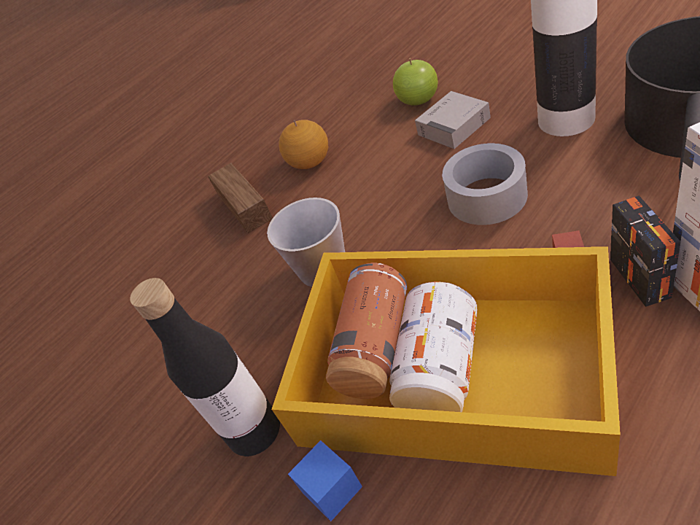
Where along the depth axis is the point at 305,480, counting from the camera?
559 mm.
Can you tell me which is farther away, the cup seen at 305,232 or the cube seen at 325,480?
The cup.
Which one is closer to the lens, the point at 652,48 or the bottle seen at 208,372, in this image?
The bottle seen at 208,372.
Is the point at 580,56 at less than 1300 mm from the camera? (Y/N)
Y.
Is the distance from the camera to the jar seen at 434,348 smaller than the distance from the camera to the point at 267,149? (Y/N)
Y.
